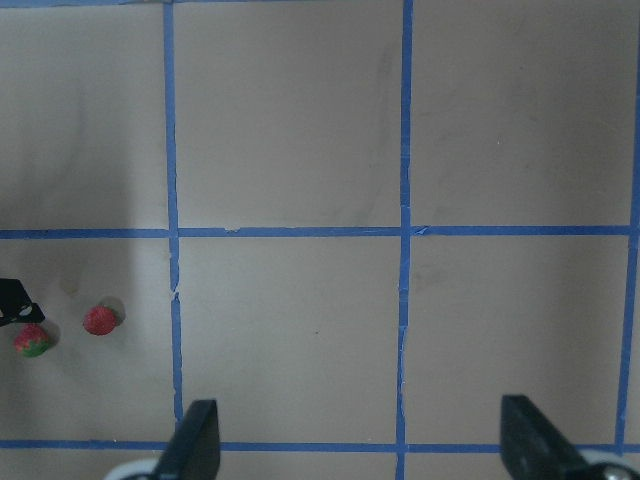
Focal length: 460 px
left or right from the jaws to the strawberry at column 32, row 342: left
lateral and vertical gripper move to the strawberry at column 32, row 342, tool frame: 0.314 meters to the left / 0.079 meters down
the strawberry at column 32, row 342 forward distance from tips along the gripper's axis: 0.307 meters
